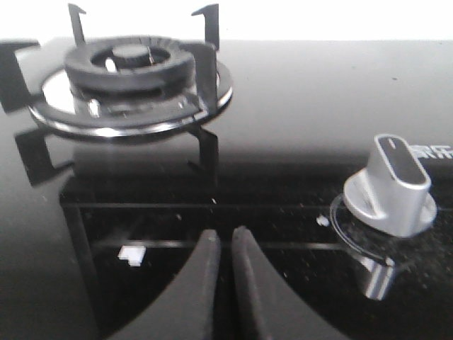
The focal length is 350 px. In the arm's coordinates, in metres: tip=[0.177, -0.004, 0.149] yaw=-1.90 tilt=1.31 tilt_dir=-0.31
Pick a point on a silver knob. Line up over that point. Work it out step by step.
Silver knob: at (387, 195)
Spot straight below the gripper: (226, 324)
Gap right in the picture ~ 0.074 m
Gap up in the picture ~ 0.045 m
Picture right, in the arm's axes = (cos(yaw), sin(yaw)) = (cos(-1.90), sin(-1.90)) = (-0.323, -0.946)
Picture up, in the arm's axes = (-sin(yaw), cos(yaw)) = (0.946, -0.323)
Move = gap right * picture right + gap up * picture up = 0.074 * (-0.323, -0.946) + 0.045 * (0.946, -0.323) = (0.019, -0.085) m
Goal = tip + move = (0.177, -0.004) + (0.019, -0.085) = (0.196, -0.089) m
Distance to move = sqrt(0.019**2 + (-0.085)**2) = 0.087 m
Lined up to begin with (within 0.02 m)? 0.087 >= 0.02, so no
